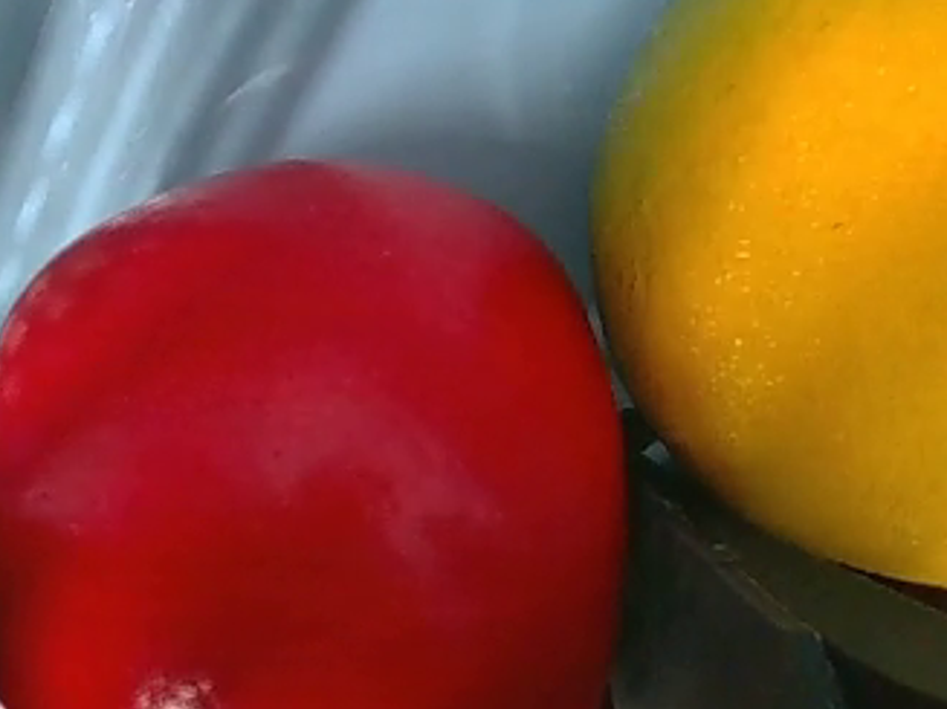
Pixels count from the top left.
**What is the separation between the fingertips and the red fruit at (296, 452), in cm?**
4.5

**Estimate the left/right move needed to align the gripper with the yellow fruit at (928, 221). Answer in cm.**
5.3 to the right

